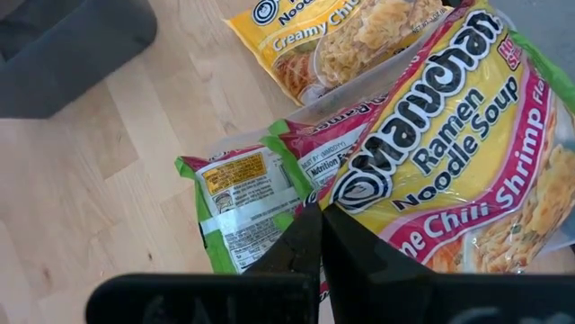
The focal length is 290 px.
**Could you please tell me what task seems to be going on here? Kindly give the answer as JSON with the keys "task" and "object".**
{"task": "picking up or handling packets with a gripper", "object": "ramen noodle soup packets"}

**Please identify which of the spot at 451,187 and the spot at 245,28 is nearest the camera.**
spot at 451,187

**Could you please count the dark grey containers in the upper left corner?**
Just one

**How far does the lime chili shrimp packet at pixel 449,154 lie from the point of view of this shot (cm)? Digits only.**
11

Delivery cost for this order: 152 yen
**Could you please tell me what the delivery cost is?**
152 yen

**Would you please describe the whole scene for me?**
Several colourful Maruchan ramen noodle soup packets lie on and around a clear container on a light wooden surface. A black gripper reaches in from the bottom edge, close to the packets. Part of a dark grey container shows in the upper left corner.

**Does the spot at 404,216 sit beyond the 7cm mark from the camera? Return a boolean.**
true

